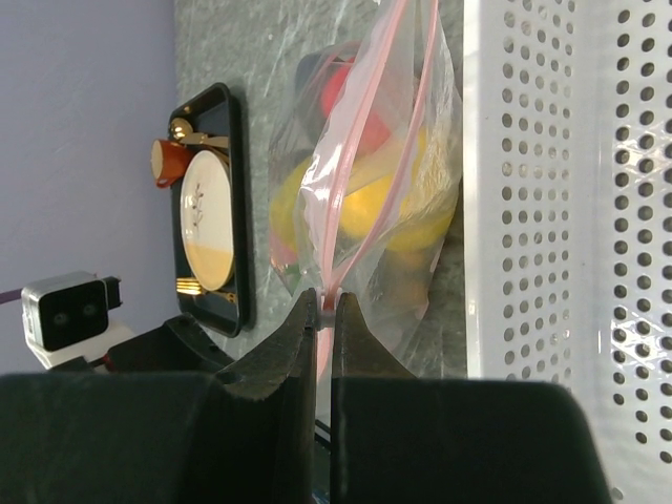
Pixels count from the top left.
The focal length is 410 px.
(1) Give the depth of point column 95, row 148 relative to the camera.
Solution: Estimated at 68.2 cm.
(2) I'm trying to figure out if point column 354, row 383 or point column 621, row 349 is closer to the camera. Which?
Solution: It looks like point column 354, row 383 is nearer.
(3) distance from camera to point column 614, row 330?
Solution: I'd say 22.3 cm.
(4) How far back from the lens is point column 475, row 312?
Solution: Depth: 19.5 cm.
